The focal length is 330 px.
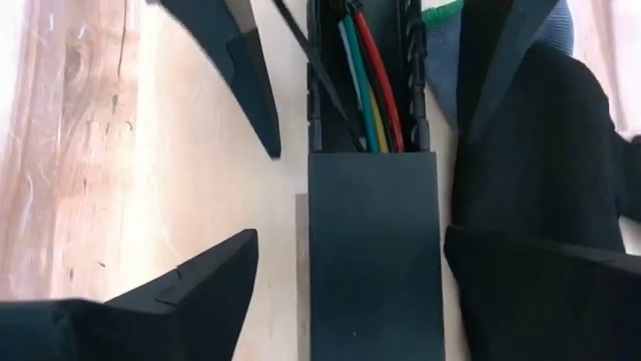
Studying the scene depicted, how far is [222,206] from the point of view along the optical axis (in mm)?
168

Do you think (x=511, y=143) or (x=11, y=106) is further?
(x=11, y=106)

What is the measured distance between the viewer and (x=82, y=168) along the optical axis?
0.17 meters

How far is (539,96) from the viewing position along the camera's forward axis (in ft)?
0.52

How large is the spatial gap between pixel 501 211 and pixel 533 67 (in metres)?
0.07

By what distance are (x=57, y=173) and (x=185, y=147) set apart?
0.233ft

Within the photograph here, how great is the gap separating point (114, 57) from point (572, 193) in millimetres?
245

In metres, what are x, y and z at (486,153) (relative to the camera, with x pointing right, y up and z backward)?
(0.079, 0.014, -0.154)

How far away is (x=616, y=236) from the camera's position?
139mm

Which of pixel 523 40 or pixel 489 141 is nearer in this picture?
pixel 523 40

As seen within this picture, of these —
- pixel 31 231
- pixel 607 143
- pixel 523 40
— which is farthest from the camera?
pixel 31 231

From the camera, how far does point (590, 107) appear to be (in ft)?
0.48

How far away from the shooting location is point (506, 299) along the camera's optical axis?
2.56 inches

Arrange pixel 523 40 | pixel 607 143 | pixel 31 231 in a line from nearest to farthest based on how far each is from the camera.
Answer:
1. pixel 523 40
2. pixel 607 143
3. pixel 31 231

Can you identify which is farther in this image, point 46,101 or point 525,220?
point 46,101

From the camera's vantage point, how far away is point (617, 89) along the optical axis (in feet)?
0.57

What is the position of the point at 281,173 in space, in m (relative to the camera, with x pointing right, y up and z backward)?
(-0.021, 0.005, -0.170)

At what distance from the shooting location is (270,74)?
178 mm

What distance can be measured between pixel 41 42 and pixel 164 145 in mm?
97

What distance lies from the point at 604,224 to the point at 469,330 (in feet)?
0.25

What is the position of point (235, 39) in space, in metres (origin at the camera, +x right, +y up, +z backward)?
(-0.026, 0.045, -0.100)

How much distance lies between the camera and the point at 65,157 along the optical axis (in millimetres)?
175

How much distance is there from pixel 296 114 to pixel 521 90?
114 millimetres
